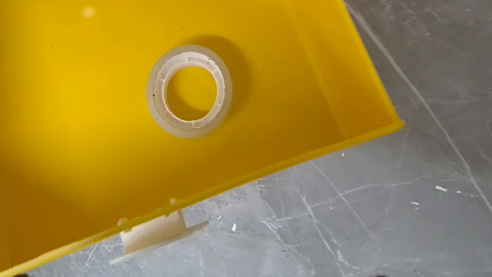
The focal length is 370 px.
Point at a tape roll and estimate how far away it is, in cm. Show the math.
Position in the image: (184, 57)
Edge pixels: (148, 80), (230, 102)
Apparent span = √((230 − 148)² + (102 − 80)²) = 85 px
Real span ≈ 4.0 cm
Depth = focal length × real span / apparent span = 370 × 4.0 / 85 = 17.4 cm
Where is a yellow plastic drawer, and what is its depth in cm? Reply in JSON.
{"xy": [24, 148], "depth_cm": 19.4}
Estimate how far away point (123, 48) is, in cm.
19.6
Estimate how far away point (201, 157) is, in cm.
17.6
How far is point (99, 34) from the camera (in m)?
0.200
